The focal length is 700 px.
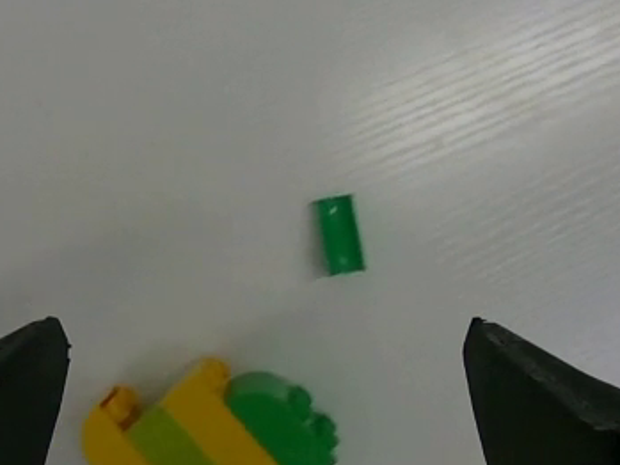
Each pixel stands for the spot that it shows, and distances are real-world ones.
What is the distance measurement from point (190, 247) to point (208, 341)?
41 mm

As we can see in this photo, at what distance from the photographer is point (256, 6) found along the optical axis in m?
0.289

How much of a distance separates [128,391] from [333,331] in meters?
0.091

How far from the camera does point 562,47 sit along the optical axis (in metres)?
0.294

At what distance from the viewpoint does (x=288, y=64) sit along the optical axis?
0.291 m

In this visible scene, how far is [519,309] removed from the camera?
30.1cm

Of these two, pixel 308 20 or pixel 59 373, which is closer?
pixel 59 373

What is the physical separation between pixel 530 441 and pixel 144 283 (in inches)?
8.45

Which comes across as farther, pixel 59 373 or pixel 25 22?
pixel 25 22

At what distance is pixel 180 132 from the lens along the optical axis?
0.292 metres

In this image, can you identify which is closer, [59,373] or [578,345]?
[59,373]

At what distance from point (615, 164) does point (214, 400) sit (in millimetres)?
194

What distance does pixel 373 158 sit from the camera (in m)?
0.295

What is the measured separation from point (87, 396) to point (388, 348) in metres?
0.132

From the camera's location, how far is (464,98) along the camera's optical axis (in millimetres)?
294

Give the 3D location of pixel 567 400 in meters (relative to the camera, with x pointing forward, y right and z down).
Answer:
(0.096, 0.036, 0.023)

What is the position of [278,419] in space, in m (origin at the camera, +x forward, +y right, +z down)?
(0.272, -0.013, 0.074)

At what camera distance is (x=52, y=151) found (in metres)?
0.291

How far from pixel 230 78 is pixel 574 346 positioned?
18.7 centimetres

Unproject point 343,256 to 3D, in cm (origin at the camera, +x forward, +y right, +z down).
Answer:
(28.5, 1.4, 1.0)

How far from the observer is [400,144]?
0.295m
